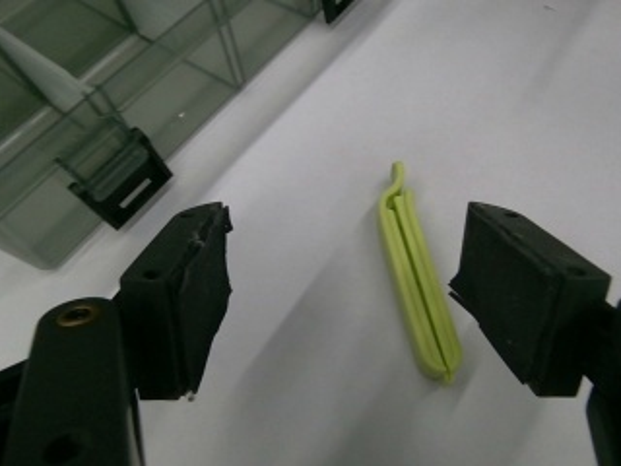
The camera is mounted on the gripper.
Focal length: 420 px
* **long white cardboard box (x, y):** Not in view
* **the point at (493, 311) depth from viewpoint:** 9 centimeters
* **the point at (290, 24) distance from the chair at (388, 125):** Chair not visible
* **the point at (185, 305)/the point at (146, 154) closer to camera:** The point at (185, 305)
